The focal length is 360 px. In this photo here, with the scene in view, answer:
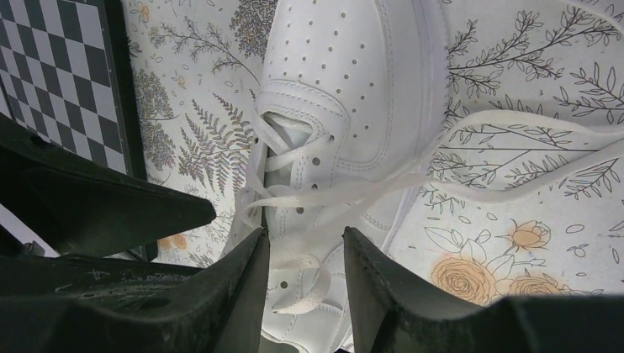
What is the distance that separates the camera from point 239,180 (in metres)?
0.325

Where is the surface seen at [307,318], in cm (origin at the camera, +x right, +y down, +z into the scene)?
(-0.3, 7.5, 19.1)

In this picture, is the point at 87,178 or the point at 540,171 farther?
the point at 540,171

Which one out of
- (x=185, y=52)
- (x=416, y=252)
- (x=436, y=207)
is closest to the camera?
(x=436, y=207)

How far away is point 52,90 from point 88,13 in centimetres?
15.0

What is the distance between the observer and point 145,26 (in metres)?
0.323

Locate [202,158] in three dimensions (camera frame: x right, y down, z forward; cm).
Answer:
(-10.4, -1.7, 34.4)

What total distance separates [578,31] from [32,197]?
0.243 metres

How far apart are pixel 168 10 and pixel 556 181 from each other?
30.2 centimetres

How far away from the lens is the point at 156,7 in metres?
0.307

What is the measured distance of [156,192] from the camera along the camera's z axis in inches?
6.57

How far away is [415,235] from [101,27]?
0.323 metres

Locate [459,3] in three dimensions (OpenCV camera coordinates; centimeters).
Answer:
(7.3, -8.6, 18.4)

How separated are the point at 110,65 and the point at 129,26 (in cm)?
4.0

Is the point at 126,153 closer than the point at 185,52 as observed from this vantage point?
No

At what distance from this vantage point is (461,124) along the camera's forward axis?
0.200m

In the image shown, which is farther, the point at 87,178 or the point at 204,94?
the point at 204,94

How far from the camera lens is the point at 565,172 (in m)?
0.181

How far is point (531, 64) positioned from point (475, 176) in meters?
0.064

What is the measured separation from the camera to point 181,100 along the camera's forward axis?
331 mm

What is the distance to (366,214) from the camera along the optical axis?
187 mm

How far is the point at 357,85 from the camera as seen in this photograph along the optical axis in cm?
16.7

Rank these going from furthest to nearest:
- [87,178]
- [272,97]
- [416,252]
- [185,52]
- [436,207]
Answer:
[185,52]
[416,252]
[436,207]
[272,97]
[87,178]
